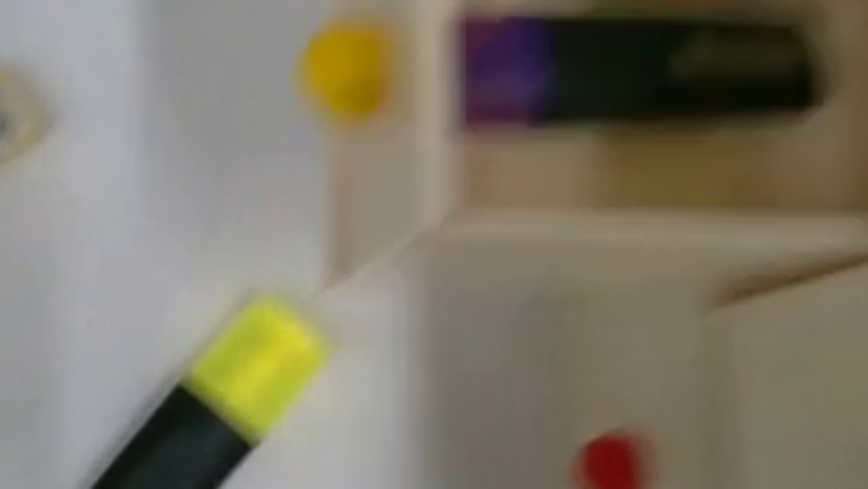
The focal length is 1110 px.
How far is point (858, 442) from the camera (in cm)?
20.3
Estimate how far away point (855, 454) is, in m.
0.204
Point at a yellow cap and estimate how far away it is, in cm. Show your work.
Pixel: (266, 353)
Edges: (218, 410), (301, 315)
Size in the image = √((301 - 218)² + (410 - 315)²) = 126 px
Actual size ≈ 3.5 cm
Distance = focal length × actual size / size in the image = 1110 × 3.5 / 126 = 30.8 cm
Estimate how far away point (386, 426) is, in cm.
32.1
